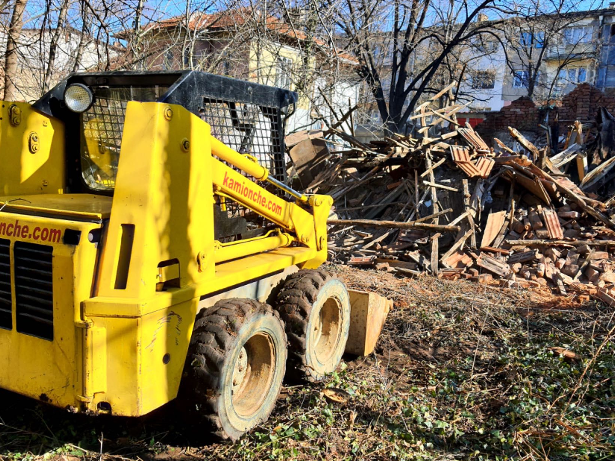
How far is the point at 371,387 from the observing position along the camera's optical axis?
463cm

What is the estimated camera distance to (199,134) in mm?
3330

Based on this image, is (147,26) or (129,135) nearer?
(129,135)

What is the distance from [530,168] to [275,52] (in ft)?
19.0

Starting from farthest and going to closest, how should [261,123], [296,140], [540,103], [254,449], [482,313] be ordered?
[540,103], [296,140], [482,313], [261,123], [254,449]

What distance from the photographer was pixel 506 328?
20.3ft

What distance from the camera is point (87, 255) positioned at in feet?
9.90

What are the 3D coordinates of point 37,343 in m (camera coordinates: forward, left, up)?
(3.17, 1.54, -0.64)

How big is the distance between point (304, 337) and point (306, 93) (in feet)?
32.6

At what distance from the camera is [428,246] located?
9.48 m

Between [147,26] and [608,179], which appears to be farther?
[608,179]

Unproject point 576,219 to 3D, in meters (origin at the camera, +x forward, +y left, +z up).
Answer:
(10.15, -4.96, 0.20)

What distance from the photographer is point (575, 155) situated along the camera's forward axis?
11657 mm

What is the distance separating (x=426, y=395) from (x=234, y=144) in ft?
8.49

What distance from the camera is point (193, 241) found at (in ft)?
11.0

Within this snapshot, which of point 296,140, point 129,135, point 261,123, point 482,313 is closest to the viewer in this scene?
point 129,135

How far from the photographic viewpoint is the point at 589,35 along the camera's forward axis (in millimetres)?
39841

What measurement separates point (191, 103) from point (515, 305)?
5.31 m

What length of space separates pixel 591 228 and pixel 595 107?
12.8 meters

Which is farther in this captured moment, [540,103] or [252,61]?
[540,103]

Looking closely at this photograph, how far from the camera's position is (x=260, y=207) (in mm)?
4084

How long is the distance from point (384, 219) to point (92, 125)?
734cm

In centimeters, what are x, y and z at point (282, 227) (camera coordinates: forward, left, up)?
(459, 20, 3)
